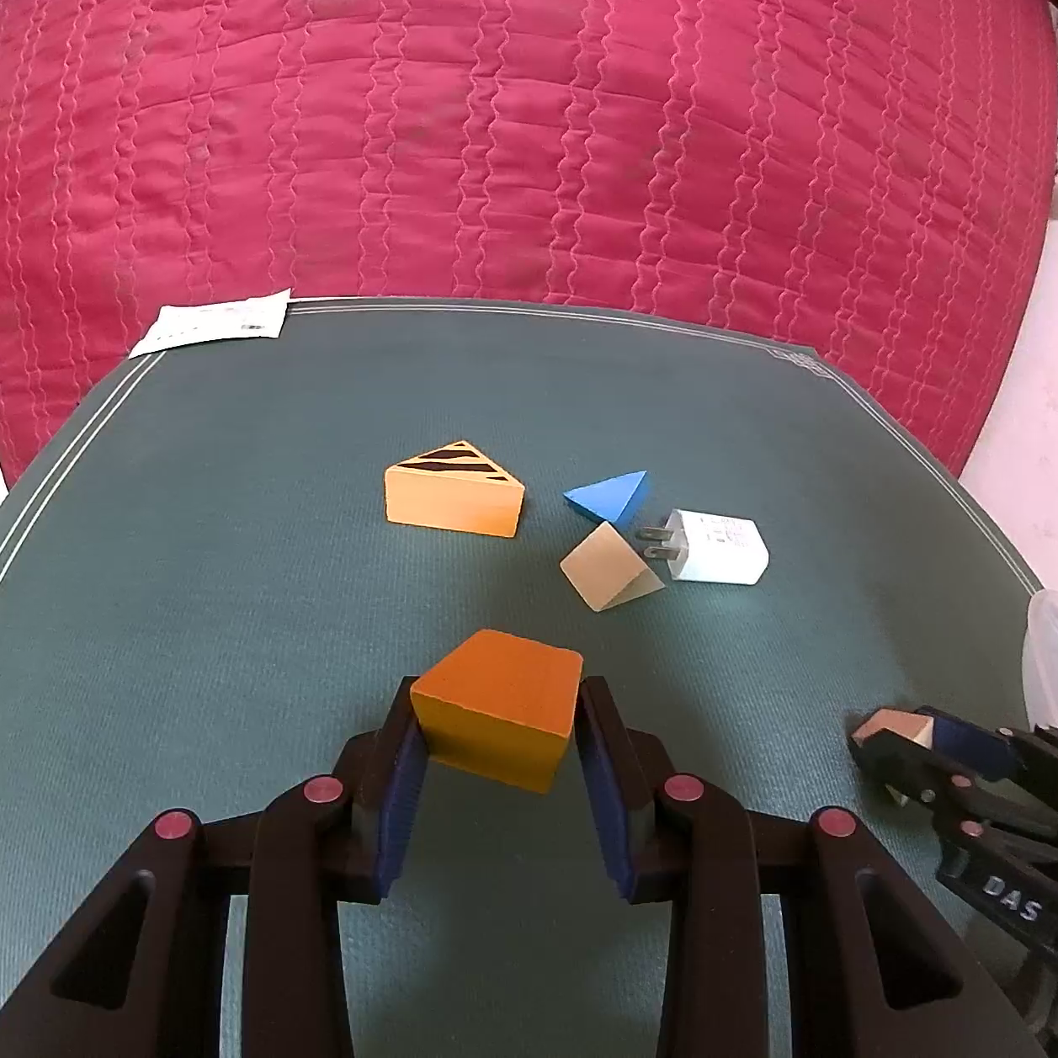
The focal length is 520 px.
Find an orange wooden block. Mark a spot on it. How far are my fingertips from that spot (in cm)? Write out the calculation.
Where the fingertips would meet: at (507, 688), depth ≈ 13.1 cm
Orange wooden block: at (493, 706), depth ≈ 10.0 cm
Ahead = object depth - fingertip depth = 10.0 - 13.1 = -3.1 cm
Right of the fingertips ≈ -0.3 cm
Down from the fingertips ≈ -0.5 cm
Straight-line distance = √(ahead² + right² + down²) = √((-3.1)² + (-0.3)² + (-0.5)²) = 3.2 cm
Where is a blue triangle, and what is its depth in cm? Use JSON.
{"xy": [610, 501], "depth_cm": 22.3}
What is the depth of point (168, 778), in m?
0.132
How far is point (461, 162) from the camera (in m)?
0.413
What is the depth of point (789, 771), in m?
0.162
